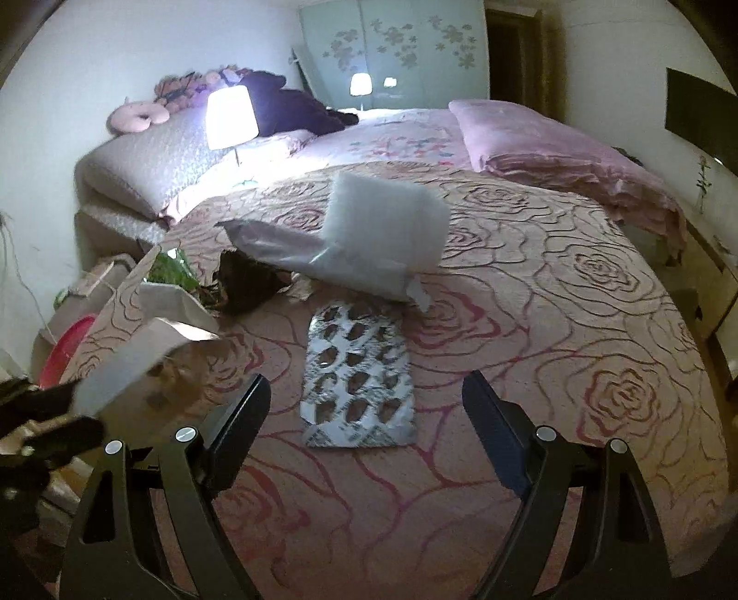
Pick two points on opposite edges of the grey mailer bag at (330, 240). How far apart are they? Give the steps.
Real size ≈ 6.7 cm
Endpoints: (319, 279), (351, 172)
Size in the image = sqrt((351 - 319)^2 + (279 - 172)^2) = 112 px
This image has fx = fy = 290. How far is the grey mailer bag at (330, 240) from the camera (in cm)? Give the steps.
Distance = focal length * real size / size in the image = 290 * 6.7 / 112 = 17.3 cm
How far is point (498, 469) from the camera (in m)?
0.071
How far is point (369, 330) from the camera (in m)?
0.167
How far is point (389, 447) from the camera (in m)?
0.122
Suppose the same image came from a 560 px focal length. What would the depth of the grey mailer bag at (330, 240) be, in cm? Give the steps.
Distance = focal length * real size / size in the image = 560 * 6.7 / 112 = 33.5 cm
